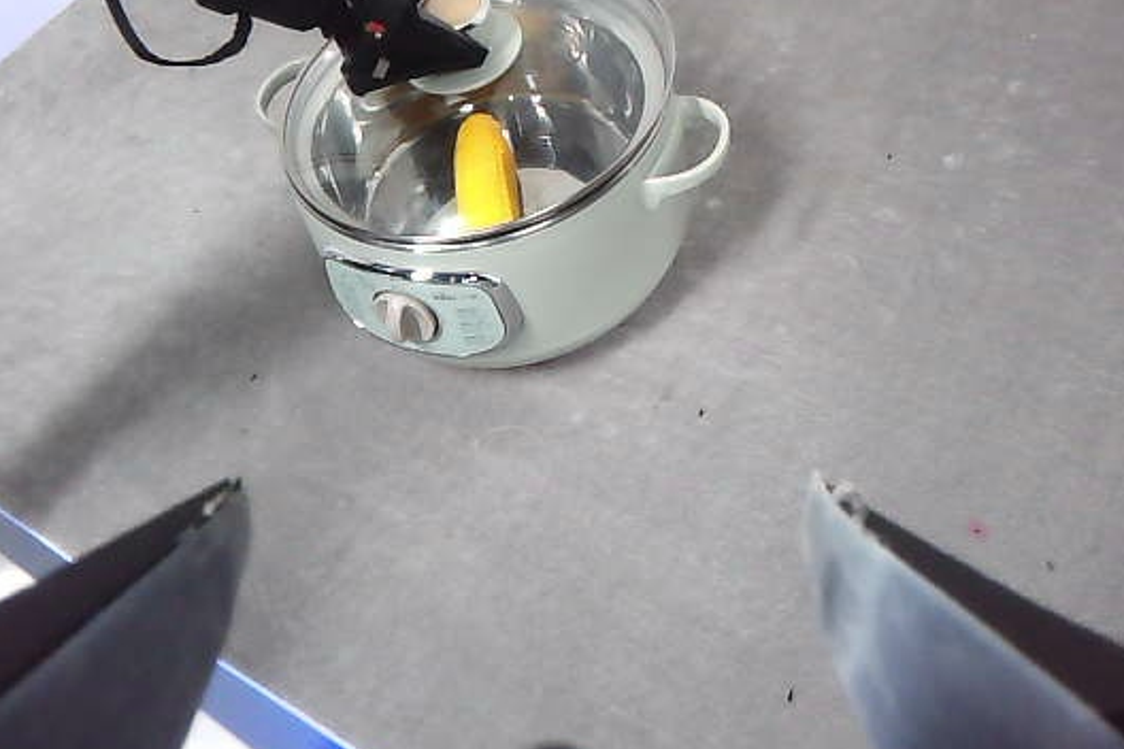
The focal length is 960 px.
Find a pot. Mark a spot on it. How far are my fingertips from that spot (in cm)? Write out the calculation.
Where the fingertips would meet: at (541, 505), depth ≈ 13.4 cm
Pot: at (348, 179), depth ≈ 61.2 cm
Forward = object depth - fingertip depth = 61.2 - 13.4 = 47.8 cm
Right of the fingertips ≈ -12.4 cm
Down from the fingertips ≈ -11.6 cm
Total distance = √(forward² + right² + down²) = √(47.8² + (-12.4)² + (-11.6)²) = 50.7 cm
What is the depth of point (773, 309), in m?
0.603
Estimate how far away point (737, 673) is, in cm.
48.3
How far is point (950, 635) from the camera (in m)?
0.098
